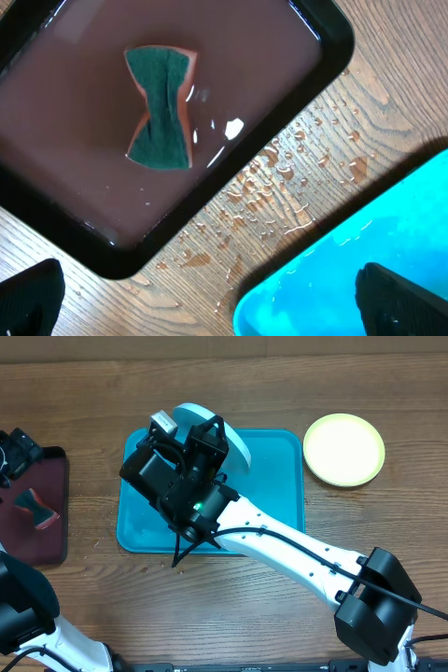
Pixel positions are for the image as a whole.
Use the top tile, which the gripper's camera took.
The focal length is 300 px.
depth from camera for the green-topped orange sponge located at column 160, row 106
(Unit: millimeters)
221 mm from the camera.
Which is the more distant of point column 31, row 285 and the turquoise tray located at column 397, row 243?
The turquoise tray located at column 397, row 243 is further away.
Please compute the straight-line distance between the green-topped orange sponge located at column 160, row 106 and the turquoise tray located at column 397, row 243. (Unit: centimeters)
About 27.2 cm apart.
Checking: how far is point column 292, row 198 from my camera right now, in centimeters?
Estimated at 28.9 cm.
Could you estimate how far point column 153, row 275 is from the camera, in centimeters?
The depth is 29.5 cm.
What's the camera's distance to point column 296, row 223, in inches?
It's about 11.7 in away.
